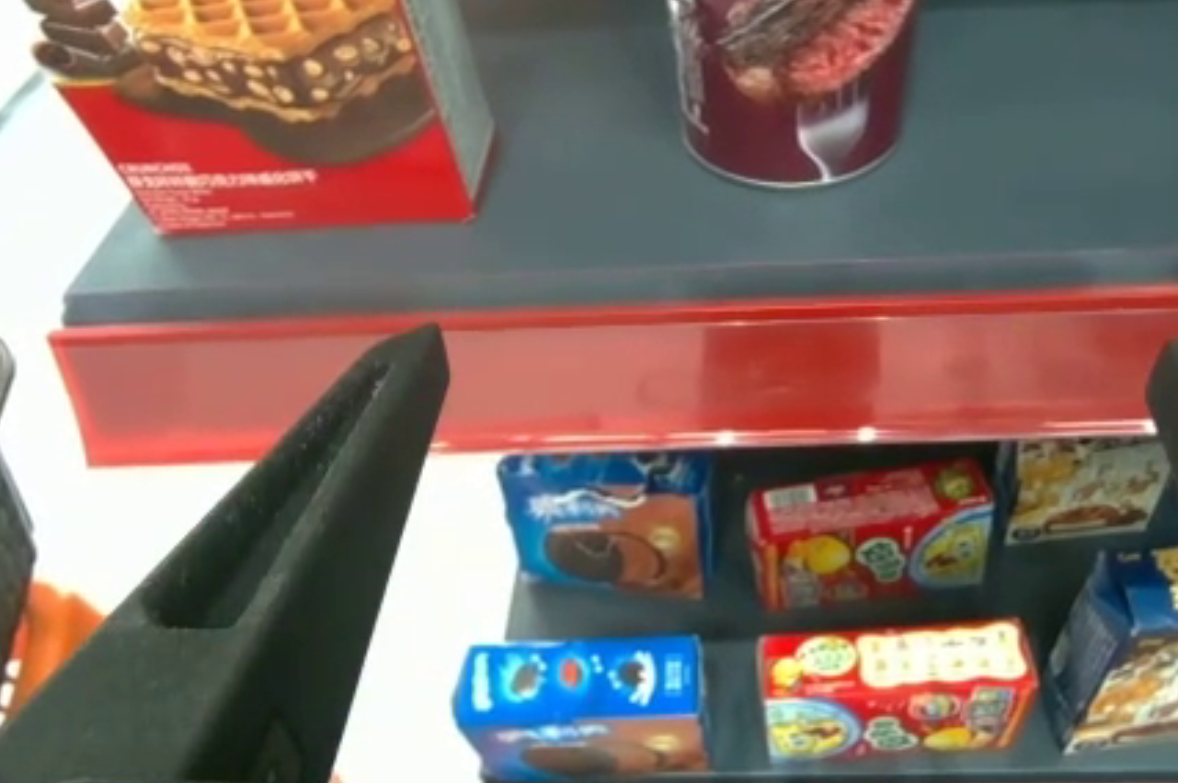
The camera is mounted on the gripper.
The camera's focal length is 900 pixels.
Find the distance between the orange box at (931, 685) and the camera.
roughly 19.1 inches
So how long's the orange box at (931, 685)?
roughly 5.7 inches
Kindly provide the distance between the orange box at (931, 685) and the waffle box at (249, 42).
roughly 16.6 inches
